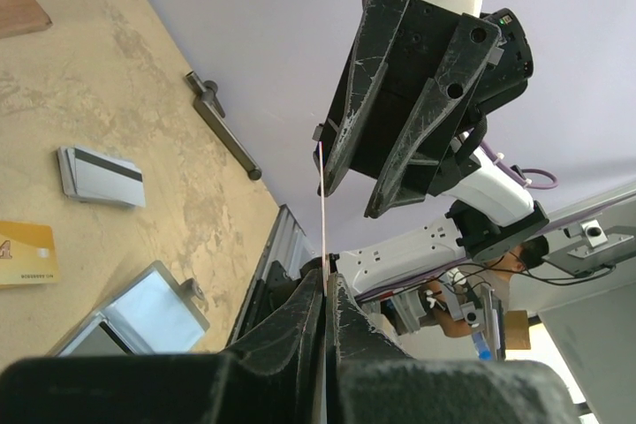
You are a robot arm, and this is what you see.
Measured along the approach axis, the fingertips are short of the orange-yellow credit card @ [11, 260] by 3.7 in.
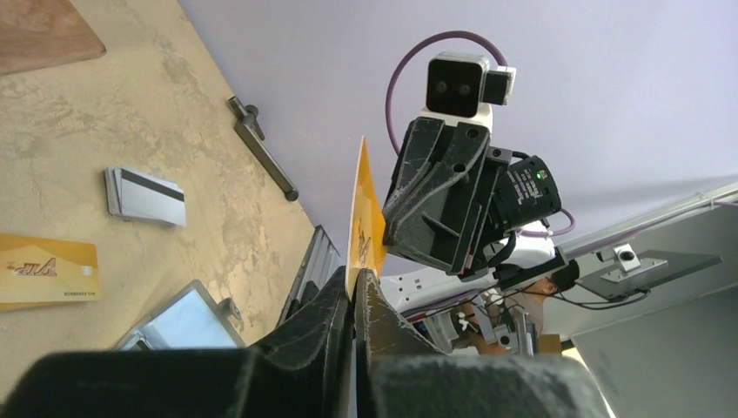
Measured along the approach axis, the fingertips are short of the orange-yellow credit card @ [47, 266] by 3.4 in.
